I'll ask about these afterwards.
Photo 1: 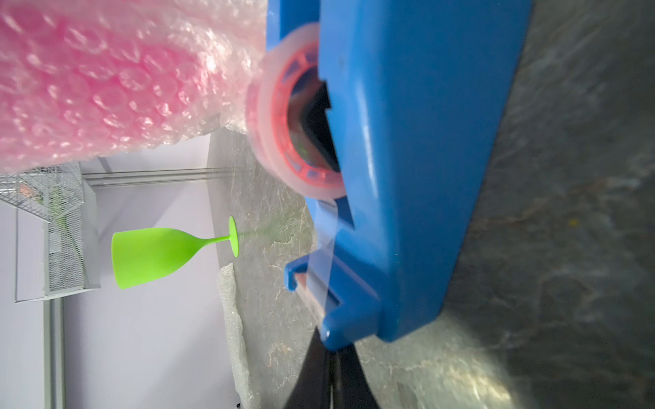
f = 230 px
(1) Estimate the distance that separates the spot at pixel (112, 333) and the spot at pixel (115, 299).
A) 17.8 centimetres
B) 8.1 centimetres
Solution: B)
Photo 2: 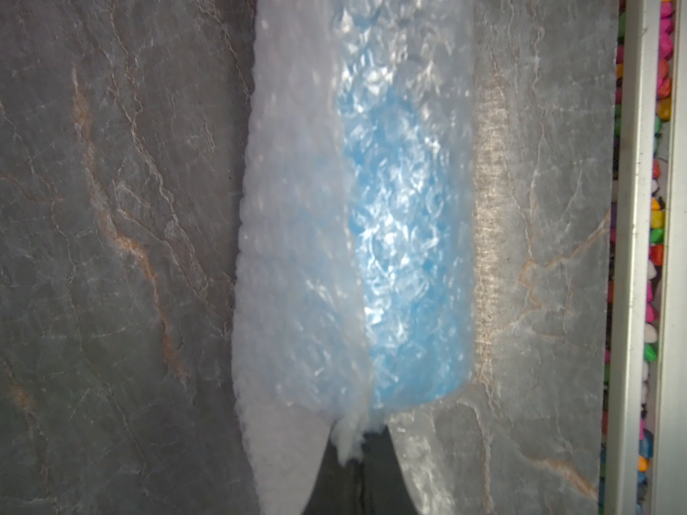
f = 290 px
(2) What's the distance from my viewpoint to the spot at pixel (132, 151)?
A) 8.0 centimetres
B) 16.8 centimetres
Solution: B)
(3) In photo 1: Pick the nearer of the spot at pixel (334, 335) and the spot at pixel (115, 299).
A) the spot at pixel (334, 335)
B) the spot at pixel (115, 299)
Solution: A)
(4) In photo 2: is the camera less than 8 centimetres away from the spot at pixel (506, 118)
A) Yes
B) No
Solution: B)
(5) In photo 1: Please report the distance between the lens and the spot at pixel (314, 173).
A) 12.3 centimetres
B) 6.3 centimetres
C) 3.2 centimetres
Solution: B)
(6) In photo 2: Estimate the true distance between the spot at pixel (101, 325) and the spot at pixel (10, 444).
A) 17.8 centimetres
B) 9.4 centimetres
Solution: B)
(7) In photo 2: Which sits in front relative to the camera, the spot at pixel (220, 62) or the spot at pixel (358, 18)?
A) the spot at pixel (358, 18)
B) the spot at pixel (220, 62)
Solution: A)
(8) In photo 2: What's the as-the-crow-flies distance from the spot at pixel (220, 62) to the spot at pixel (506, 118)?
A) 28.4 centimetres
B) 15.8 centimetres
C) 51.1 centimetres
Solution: B)
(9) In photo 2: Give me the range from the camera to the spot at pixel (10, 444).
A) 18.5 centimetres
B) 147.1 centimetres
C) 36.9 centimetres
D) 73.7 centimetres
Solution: A)
